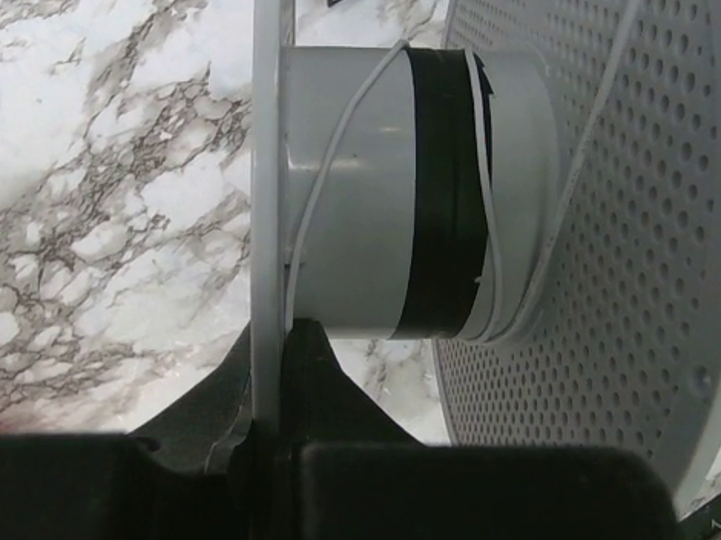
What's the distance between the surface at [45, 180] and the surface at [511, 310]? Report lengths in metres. 0.36 meters.
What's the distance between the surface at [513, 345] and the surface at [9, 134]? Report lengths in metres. 0.38 meters.
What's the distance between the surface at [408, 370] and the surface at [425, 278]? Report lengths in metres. 0.26 meters.
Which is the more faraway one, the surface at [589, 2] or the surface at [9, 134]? The surface at [9, 134].
